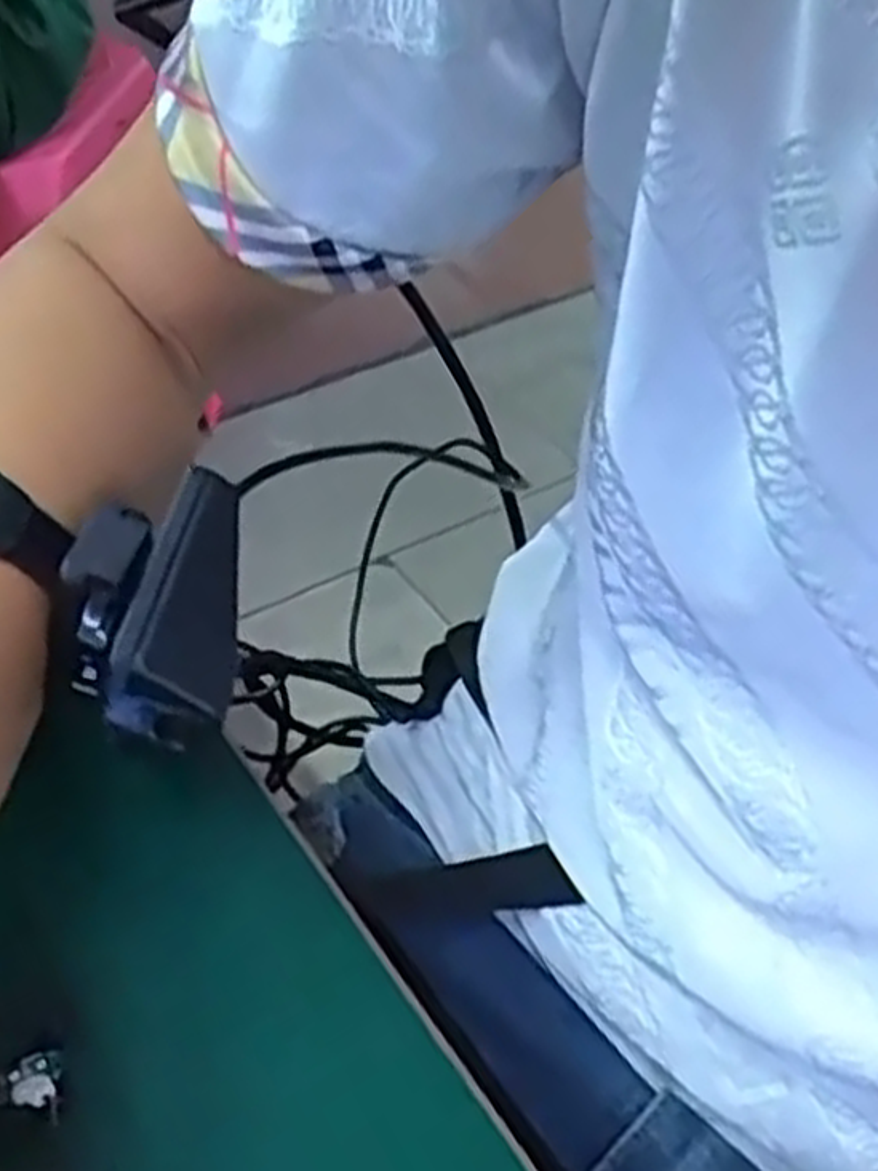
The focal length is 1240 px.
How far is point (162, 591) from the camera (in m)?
0.28
